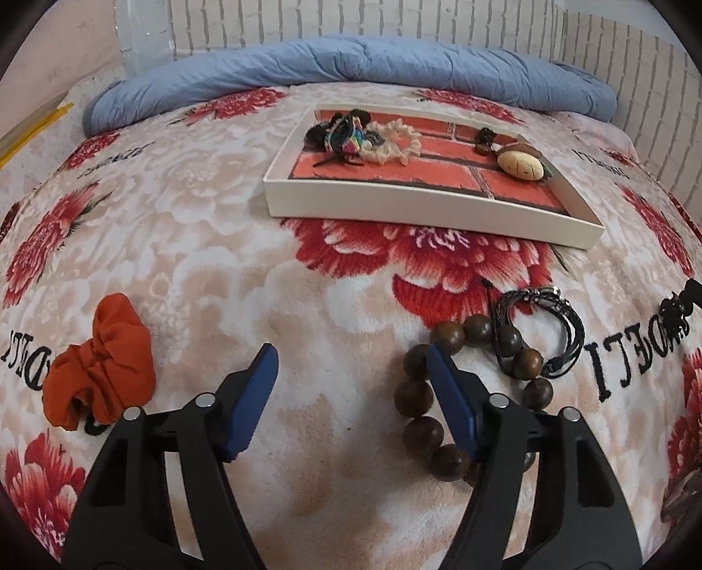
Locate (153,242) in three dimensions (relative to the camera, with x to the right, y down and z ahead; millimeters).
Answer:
(-175, -33, 192)

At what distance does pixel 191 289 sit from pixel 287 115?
14.44 inches

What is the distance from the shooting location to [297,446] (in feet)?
0.361

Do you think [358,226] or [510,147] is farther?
[510,147]

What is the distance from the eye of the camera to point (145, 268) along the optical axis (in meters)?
0.173

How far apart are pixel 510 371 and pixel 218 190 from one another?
29.0 cm

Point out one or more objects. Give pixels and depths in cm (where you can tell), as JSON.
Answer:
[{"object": "brown wooden bead bracelet", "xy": [417, 397]}, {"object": "orange scrunchie", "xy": [103, 364]}, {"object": "brick-print floor", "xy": [427, 173], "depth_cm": 26.3}, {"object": "black cord bracelet", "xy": [571, 333]}, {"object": "cream oval pendant", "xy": [520, 165], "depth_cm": 25.1}, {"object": "rolled blue quilt", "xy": [351, 66], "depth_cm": 56.4}]

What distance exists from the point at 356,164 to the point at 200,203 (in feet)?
0.530

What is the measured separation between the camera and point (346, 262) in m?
0.184

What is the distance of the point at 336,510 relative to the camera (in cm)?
8.9

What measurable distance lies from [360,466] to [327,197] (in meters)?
0.171

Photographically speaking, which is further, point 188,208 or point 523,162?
point 523,162

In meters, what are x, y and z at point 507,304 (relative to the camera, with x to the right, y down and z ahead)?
(0.103, 0.017, 0.158)

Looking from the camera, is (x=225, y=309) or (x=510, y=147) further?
(x=510, y=147)

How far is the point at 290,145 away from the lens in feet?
0.793

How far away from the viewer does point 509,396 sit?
0.403 ft

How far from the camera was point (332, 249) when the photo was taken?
19.2 cm

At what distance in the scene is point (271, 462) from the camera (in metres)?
0.103
